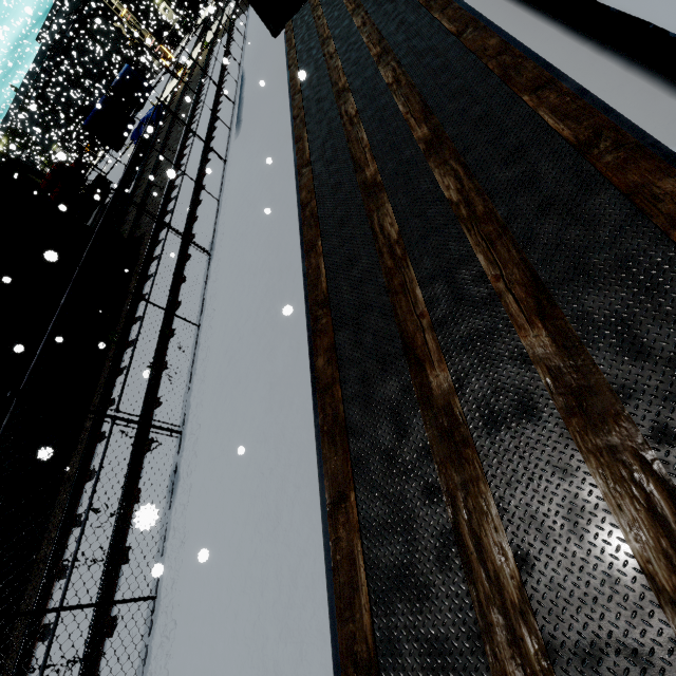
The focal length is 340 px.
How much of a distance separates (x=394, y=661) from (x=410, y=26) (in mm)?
5135

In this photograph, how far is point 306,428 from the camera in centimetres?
409

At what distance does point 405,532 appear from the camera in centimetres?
152

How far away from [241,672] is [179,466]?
2610 millimetres

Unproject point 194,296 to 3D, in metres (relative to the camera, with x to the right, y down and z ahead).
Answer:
(-3.00, -0.87, 7.09)

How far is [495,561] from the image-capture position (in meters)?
1.27

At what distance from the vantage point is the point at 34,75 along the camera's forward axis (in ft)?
147

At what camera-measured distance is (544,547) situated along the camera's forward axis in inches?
47.9

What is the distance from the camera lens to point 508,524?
1.31m

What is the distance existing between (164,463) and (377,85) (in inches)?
216

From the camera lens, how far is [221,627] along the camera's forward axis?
3449 millimetres

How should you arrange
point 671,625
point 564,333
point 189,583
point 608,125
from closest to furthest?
point 671,625, point 564,333, point 608,125, point 189,583

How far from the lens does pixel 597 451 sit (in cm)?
123

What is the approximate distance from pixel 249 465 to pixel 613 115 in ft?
14.7

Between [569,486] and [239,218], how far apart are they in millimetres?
7944

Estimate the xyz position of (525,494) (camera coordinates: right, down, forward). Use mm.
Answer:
(729, 610, 1313)

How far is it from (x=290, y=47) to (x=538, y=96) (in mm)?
5888

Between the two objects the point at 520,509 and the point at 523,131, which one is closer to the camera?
the point at 520,509

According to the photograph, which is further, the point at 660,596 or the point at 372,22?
the point at 372,22

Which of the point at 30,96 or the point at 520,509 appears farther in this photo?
the point at 30,96

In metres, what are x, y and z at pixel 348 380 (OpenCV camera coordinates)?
(0.06, 0.26, 2.09)

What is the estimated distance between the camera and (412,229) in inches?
90.5

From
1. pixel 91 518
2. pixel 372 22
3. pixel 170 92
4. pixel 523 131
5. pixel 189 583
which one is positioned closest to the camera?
pixel 523 131
